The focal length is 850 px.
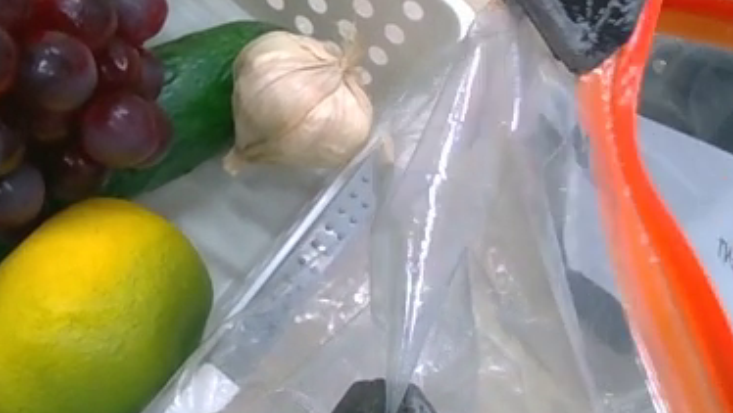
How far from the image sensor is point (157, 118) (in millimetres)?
236

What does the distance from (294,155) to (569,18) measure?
0.147m

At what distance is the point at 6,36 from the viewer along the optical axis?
0.196m

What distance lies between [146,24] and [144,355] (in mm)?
95

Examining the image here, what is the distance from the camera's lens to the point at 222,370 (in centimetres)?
21.9

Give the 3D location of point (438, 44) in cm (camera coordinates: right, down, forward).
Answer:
(2.5, -5.6, 29.2)

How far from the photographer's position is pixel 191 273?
244mm

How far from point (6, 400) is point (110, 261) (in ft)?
0.135

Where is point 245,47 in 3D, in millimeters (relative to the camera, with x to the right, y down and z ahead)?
(-39, -51, 274)

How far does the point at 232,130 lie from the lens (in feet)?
0.959

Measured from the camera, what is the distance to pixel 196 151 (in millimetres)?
286

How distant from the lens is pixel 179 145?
0.281m

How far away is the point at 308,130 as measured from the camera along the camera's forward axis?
0.262 metres

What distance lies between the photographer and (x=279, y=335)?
9.54 inches

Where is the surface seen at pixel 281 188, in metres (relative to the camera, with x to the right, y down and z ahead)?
(-0.032, -0.007, 0.326)

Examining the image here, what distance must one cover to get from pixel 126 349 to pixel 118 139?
54mm

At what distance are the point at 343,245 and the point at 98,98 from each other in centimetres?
7.8
